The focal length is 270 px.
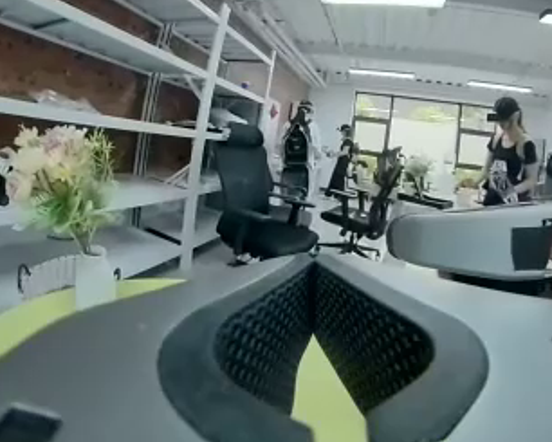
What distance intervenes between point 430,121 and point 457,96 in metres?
0.746

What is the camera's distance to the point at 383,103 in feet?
14.602

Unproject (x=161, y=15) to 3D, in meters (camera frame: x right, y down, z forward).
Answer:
(-1.010, -1.588, 1.734)

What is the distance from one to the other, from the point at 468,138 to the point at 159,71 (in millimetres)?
5141

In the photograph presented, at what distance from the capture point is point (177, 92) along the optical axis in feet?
7.905

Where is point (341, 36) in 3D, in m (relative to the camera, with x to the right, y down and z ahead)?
(1.086, -3.039, 3.756)

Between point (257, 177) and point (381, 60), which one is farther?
point (381, 60)

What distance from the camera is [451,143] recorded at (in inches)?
169.09

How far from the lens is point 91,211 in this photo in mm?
340

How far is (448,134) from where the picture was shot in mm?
4272

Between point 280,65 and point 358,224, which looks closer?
point 358,224

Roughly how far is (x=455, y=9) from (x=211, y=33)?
2975mm

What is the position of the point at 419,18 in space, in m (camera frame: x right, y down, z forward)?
(1.941, -2.607, 2.646)

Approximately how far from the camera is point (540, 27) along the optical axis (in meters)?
1.931

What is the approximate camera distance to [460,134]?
4236mm

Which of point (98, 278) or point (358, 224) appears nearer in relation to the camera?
point (98, 278)

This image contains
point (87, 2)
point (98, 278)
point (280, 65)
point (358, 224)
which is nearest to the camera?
point (98, 278)

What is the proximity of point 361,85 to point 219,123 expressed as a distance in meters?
3.361

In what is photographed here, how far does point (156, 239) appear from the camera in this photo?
7.293 feet

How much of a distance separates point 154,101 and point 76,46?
0.833m

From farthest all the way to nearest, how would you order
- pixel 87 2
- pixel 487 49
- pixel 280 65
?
1. pixel 280 65
2. pixel 487 49
3. pixel 87 2

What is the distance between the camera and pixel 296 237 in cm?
194.2

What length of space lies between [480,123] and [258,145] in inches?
180.72
